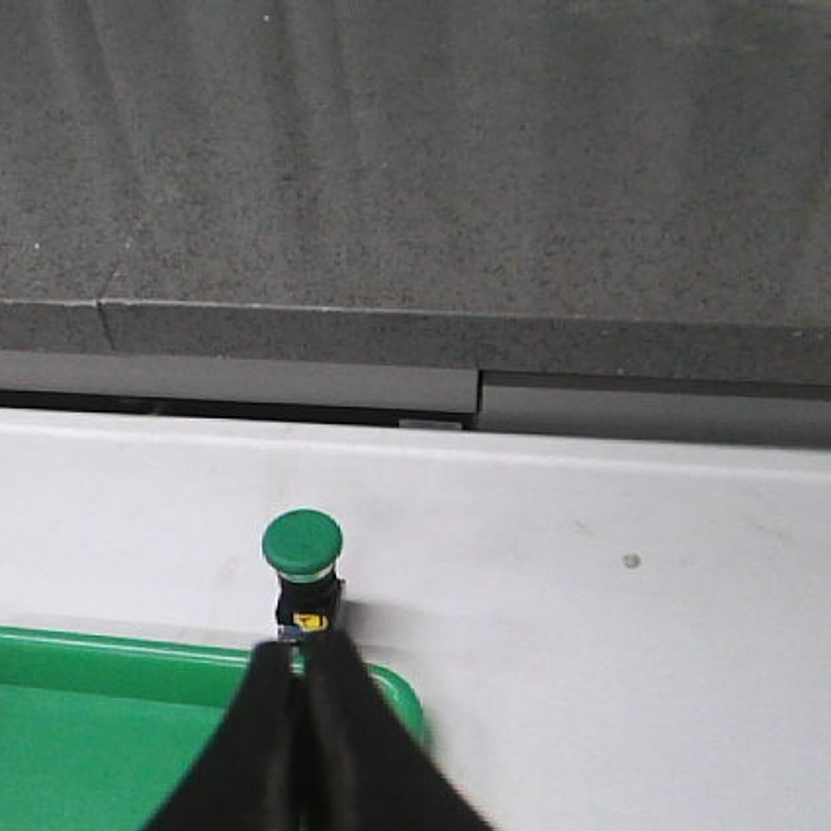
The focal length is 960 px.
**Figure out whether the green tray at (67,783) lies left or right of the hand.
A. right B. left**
B.

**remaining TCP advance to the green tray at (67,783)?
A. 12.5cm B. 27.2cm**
B.

